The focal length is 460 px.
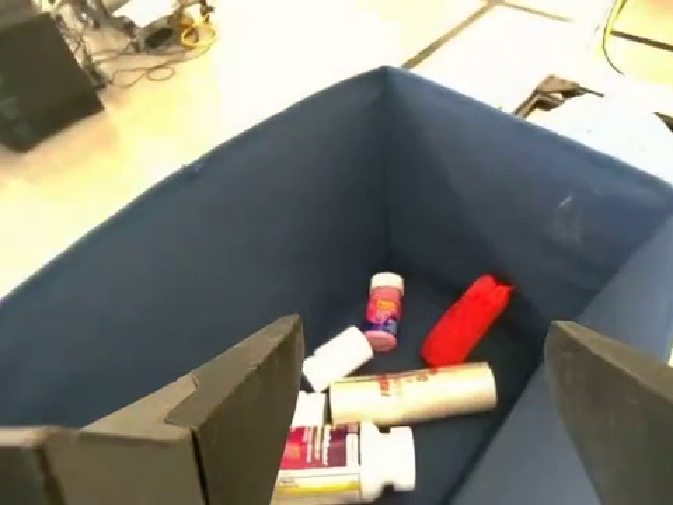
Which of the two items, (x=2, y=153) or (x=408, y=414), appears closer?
(x=408, y=414)

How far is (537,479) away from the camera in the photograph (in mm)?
275

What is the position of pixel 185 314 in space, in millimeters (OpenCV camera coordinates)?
(-115, 48, 361)

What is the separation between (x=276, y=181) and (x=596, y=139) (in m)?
0.522

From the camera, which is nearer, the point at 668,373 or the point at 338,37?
the point at 668,373

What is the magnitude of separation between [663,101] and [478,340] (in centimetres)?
68.1

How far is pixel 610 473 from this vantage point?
0.075 metres

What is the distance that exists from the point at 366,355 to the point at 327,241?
121mm

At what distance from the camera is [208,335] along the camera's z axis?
0.386 meters

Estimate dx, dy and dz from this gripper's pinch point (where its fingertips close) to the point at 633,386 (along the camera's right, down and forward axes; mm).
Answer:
(27, 1, -40)

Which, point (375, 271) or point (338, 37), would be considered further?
point (338, 37)

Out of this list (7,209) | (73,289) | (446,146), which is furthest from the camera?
(7,209)

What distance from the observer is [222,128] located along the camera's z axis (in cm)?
244.0

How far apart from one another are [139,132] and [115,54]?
931 millimetres

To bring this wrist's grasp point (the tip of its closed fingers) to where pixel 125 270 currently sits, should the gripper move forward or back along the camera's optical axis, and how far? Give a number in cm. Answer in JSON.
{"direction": "forward", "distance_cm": 20.5}

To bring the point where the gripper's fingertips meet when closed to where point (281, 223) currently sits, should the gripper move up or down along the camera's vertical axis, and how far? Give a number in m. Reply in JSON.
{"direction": "up", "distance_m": 0.045}

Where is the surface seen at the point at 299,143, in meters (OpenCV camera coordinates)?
(-0.030, -0.090, 0.380)

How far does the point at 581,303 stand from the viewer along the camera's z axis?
37.2 cm

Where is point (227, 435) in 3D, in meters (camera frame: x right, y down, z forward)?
(-0.016, 0.027, 0.068)

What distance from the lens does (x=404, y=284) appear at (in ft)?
1.812

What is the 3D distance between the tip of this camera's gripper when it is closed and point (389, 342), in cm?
38.9

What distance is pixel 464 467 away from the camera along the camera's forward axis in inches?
16.50

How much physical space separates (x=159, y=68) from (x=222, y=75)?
45.7cm

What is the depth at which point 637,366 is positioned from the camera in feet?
0.238

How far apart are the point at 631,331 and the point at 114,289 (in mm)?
330

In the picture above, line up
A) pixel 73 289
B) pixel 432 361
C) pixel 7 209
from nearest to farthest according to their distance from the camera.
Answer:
pixel 73 289
pixel 432 361
pixel 7 209

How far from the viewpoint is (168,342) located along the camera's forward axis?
0.357 meters
